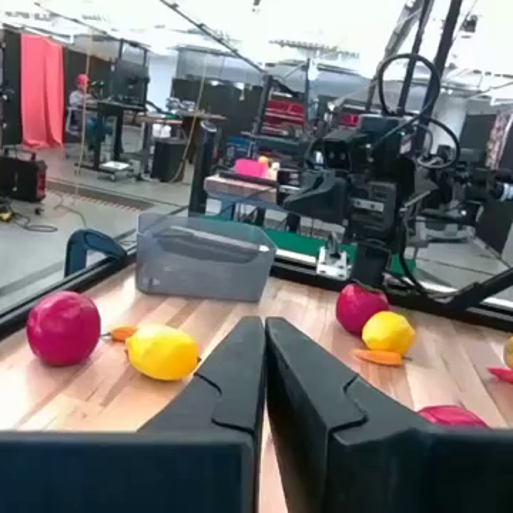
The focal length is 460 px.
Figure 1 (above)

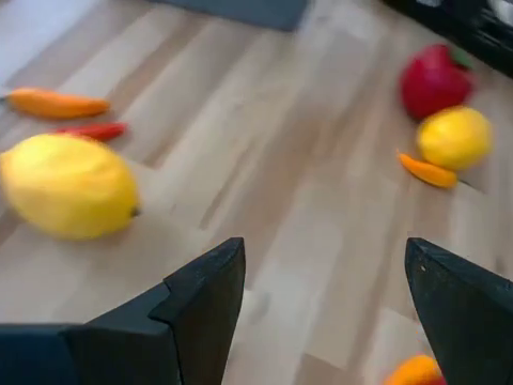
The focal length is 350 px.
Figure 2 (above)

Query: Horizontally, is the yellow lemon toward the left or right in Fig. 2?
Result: left
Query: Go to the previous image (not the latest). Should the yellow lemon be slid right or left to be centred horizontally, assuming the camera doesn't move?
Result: right
